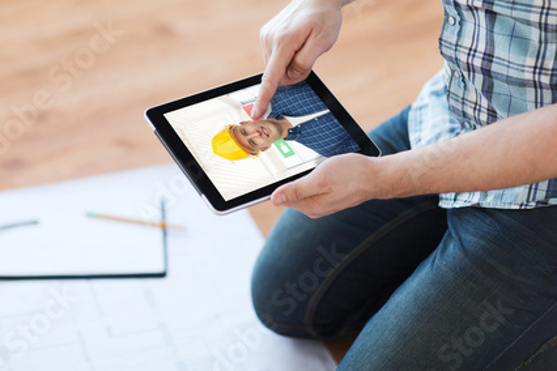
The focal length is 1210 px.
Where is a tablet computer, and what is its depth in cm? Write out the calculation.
Position in the image: (255, 145)
Opposite edges: (166, 148), (360, 129)
Size in the image = √((360 − 166)² + (148 − 129)²) = 195 px
Physical size ≈ 25.3 cm
Distance from the camera = focal length × physical size ÷ size in the image = 1210 × 25.3 ÷ 195 = 157.0 cm
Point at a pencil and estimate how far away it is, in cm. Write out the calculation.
Position in the image: (132, 221)
Opposite edges: (88, 214), (181, 227)
Size in the image = √((181 − 88)² + (227 − 214)²) = 94 px
Physical size ≈ 14.7 cm
Distance from the camera = focal length × physical size ÷ size in the image = 1210 × 14.7 ÷ 94 = 189.2 cm
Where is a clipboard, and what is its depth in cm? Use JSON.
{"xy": [64, 231], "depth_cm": 186.6}
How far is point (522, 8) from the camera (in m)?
1.452
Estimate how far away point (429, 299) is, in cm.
153.3
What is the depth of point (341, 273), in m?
1.695
